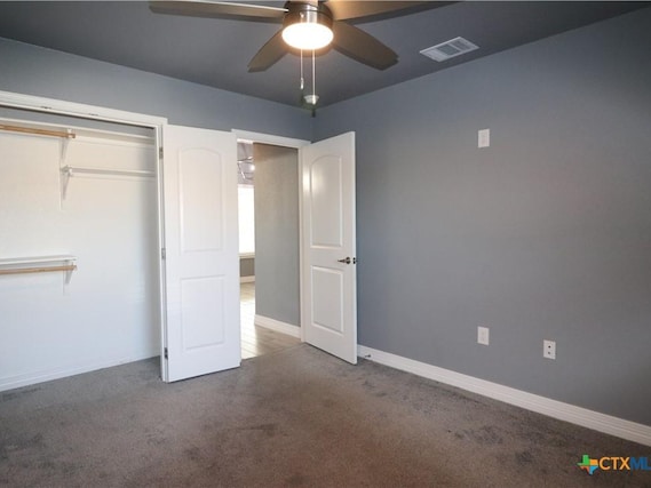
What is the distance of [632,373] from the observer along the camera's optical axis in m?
2.39

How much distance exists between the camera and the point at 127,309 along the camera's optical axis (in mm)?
3657

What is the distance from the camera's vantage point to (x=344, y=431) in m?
2.44

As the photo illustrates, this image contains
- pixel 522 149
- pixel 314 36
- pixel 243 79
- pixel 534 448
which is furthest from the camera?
pixel 243 79

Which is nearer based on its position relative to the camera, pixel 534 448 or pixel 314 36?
pixel 314 36

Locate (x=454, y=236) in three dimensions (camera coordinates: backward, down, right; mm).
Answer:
(-3118, -62, 1001)

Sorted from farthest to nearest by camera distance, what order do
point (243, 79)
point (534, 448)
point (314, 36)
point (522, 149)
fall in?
1. point (243, 79)
2. point (522, 149)
3. point (534, 448)
4. point (314, 36)

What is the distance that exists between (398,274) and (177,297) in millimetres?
1881

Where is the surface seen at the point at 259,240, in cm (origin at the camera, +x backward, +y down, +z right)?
(-499, -4, -84)

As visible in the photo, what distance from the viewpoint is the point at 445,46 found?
268 cm

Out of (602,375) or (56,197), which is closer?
(602,375)

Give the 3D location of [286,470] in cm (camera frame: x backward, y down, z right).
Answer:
(-205, 118, -20)

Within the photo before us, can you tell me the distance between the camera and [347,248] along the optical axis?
3593 millimetres

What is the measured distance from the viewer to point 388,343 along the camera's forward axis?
3.61 metres

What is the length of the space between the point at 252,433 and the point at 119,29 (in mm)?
2600

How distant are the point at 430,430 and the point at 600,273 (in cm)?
141

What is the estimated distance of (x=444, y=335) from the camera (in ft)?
10.6

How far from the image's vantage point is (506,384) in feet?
9.42

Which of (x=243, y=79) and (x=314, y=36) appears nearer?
(x=314, y=36)

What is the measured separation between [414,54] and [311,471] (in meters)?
2.71

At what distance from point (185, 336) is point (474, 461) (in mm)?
2267

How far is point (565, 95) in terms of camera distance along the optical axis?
2564 mm

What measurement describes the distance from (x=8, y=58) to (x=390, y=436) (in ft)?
11.2
